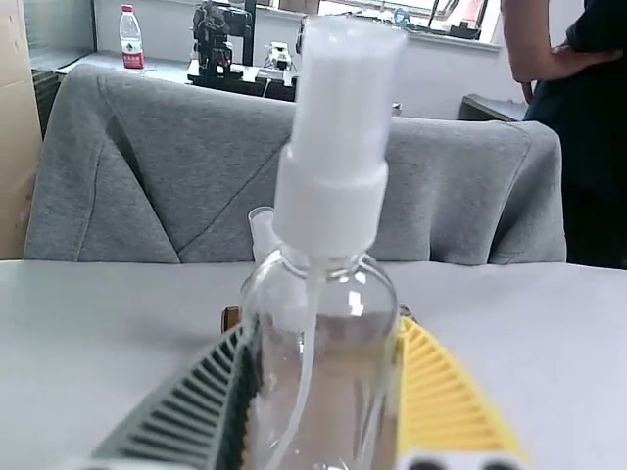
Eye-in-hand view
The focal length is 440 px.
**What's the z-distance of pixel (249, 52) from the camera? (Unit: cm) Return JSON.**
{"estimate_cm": 102.0}

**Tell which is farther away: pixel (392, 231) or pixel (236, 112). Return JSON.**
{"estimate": "pixel (392, 231)"}

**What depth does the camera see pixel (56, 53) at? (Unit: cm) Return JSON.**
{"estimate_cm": 137.8}

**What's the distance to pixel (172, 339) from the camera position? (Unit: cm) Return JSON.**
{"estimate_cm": 37.5}

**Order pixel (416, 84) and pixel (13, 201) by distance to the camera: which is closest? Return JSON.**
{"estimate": "pixel (13, 201)"}

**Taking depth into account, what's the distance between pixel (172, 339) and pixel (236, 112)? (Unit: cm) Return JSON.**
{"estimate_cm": 19.6}

